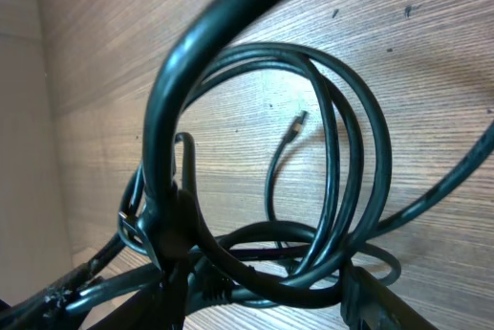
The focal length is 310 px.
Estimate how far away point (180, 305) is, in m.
0.086
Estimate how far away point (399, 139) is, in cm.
21.1
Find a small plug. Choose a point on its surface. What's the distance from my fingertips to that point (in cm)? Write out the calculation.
Where the fingertips would meet: pixel (267, 280), depth ≈ 9.5 cm
Small plug: pixel (295, 127), depth ≈ 26.6 cm
Forward = object depth - fingertip depth = 26.6 - 9.5 = 17.1 cm
Right of the fingertips ≈ 2.4 cm
Down from the fingertips ≈ -6.8 cm
Straight-line distance = √(forward² + right² + down²) = √(17.1² + 2.4² + (-6.8)²) = 18.6 cm
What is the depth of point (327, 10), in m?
0.234
